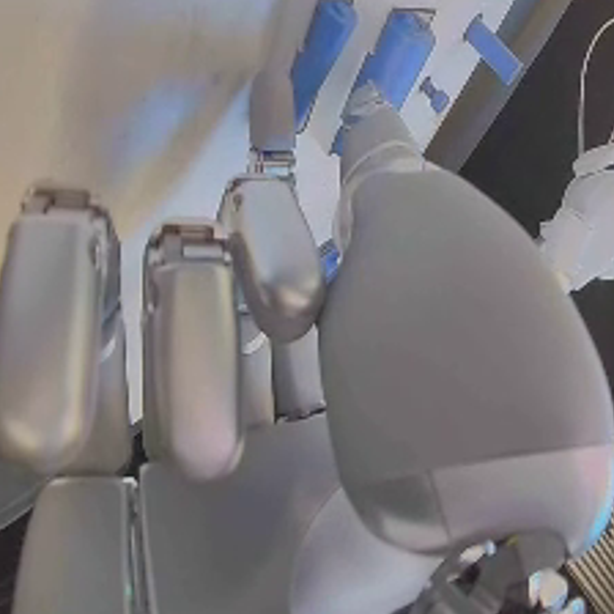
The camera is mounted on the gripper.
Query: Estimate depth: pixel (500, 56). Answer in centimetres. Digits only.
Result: 20.3
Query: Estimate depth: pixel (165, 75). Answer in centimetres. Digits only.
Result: 9.6
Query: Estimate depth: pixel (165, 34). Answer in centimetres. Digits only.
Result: 8.6
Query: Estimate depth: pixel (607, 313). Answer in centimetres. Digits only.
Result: 80.6
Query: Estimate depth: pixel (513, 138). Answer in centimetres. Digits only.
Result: 68.3
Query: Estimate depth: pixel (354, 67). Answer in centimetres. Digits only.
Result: 13.8
